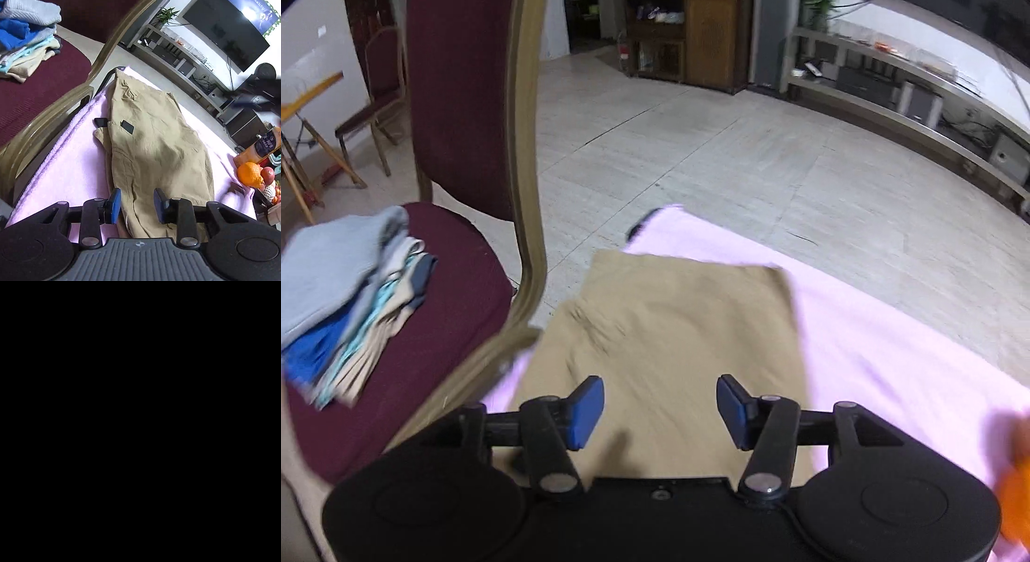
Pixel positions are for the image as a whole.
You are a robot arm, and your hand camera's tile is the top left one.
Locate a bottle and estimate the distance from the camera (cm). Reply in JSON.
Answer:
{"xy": [267, 146], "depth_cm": 54.3}

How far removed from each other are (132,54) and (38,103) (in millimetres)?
2262

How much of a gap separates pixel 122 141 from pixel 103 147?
35 mm

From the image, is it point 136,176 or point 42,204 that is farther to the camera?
point 136,176

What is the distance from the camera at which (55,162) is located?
0.205 meters

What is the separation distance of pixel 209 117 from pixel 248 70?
105.3 centimetres

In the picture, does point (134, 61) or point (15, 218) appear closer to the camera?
point (15, 218)

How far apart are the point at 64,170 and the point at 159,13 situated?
2420 millimetres

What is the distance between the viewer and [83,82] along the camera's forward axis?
1.094 ft

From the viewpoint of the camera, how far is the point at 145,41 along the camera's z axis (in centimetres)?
204.9

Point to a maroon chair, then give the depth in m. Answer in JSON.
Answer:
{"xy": [3, 110], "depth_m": 0.146}

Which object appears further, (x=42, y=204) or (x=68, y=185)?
(x=68, y=185)

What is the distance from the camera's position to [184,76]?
2129 millimetres

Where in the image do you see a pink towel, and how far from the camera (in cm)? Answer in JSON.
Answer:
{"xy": [72, 164], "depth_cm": 22.0}

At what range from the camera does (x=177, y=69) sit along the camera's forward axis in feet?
6.967

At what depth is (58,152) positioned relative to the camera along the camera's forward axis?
21.8 centimetres

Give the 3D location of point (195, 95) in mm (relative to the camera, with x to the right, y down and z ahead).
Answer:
(837, -701, 2424)

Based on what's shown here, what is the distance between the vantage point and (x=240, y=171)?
1.884ft

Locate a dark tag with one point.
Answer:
(127, 127)

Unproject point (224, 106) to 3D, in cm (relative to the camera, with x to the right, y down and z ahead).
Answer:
(129.0, -54.4, 233.5)

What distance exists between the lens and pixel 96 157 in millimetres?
255
